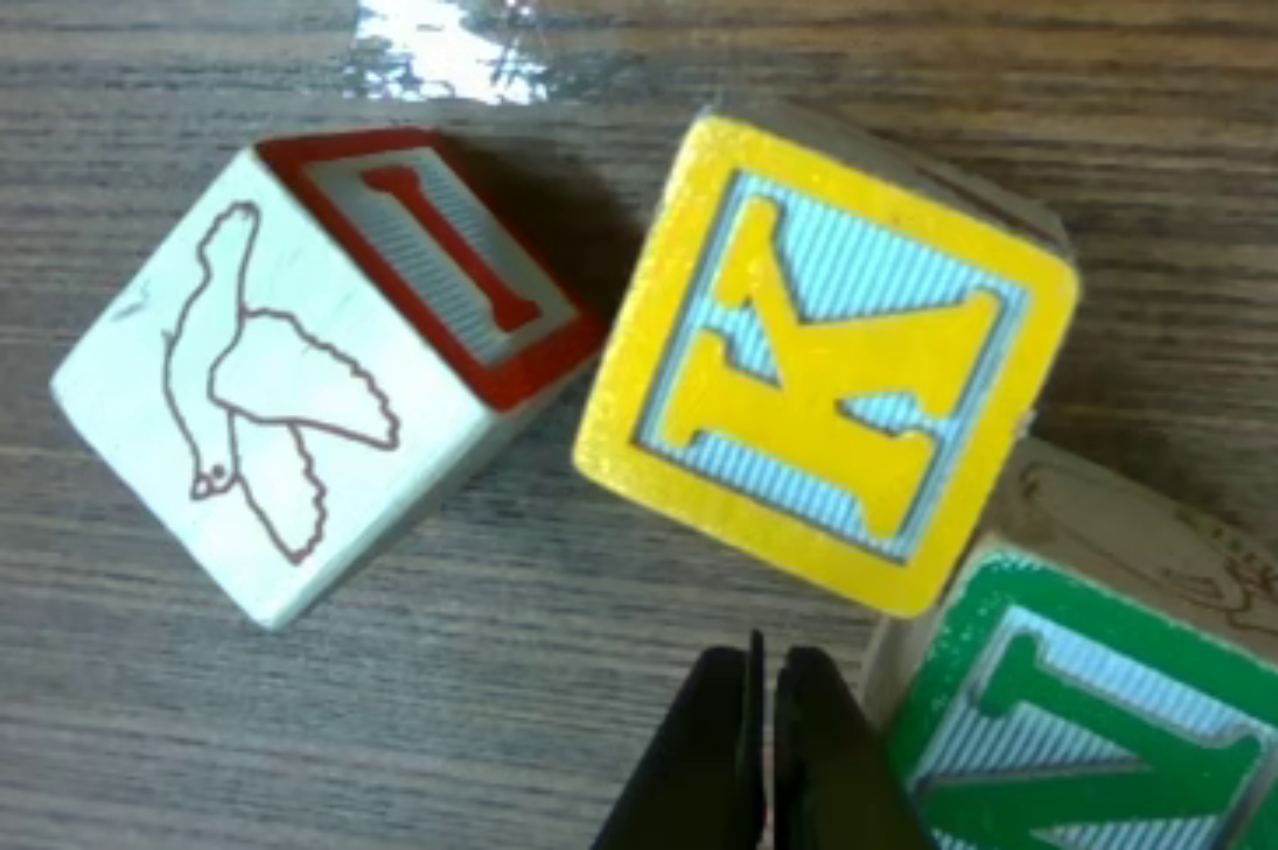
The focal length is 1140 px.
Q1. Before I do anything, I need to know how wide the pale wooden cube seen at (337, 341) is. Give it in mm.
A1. 39 millimetres

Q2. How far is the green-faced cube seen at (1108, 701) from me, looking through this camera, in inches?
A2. 3.2 inches

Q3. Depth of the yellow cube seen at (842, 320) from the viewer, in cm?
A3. 8.0 centimetres

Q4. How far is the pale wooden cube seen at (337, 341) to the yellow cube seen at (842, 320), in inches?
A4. 1.6 inches

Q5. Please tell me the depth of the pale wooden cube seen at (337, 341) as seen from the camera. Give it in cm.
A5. 8.9 centimetres

